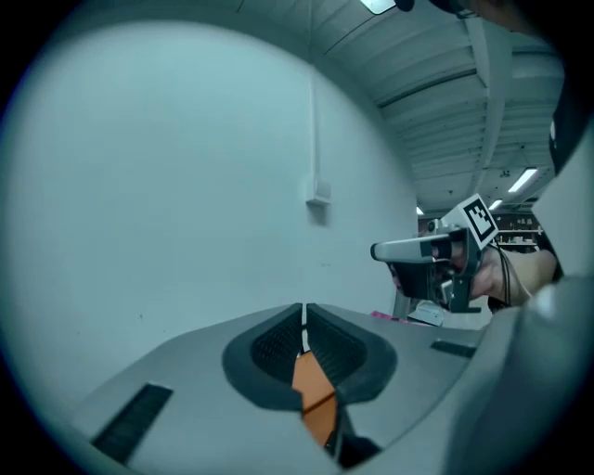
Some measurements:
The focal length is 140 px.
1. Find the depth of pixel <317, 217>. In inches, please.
19.9 inches.
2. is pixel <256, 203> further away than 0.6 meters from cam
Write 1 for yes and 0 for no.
0
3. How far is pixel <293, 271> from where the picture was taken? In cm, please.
44.6 centimeters.
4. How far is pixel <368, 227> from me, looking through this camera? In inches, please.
28.6 inches.
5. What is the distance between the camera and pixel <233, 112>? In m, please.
0.318 meters.
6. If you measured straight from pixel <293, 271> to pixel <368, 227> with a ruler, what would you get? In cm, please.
51.6 centimeters.
